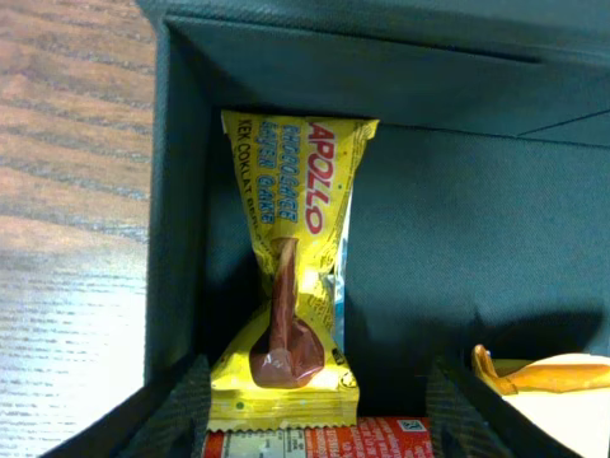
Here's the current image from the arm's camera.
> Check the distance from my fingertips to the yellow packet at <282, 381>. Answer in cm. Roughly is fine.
3
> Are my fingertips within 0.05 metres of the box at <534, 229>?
no
